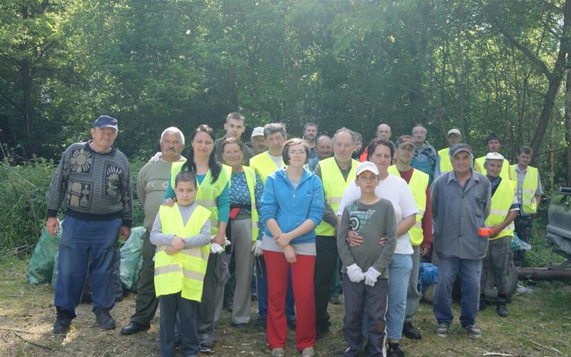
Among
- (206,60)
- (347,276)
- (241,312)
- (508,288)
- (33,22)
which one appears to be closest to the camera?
(347,276)

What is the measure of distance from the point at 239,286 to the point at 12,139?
20.0 meters

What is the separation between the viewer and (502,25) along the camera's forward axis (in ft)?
38.9

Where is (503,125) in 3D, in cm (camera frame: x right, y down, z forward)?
(491, -119, 1224)

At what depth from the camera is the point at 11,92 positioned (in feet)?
73.7

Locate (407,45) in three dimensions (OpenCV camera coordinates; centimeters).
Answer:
(289, -315, 1289)

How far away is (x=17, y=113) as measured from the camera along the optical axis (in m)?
22.4

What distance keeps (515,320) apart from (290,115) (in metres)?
9.22

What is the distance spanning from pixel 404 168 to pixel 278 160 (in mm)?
1341

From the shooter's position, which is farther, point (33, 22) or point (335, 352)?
point (33, 22)

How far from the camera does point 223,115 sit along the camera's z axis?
51.2 ft

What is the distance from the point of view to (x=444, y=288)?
5590mm

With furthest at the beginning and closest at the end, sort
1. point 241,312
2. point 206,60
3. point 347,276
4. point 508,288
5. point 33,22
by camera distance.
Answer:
point 33,22
point 206,60
point 508,288
point 241,312
point 347,276

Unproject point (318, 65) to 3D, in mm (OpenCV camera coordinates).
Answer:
(879, -2997, 14430)

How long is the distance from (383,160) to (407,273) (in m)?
1.02

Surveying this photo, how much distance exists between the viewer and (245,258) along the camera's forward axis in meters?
5.60

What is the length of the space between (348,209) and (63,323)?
2.98 meters

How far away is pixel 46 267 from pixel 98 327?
225 centimetres

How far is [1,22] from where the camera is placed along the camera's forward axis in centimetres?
1931

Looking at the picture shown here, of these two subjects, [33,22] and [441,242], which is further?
[33,22]

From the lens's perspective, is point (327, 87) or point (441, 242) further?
point (327, 87)

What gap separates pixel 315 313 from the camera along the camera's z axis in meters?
5.02

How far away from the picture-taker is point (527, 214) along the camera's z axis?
888 centimetres
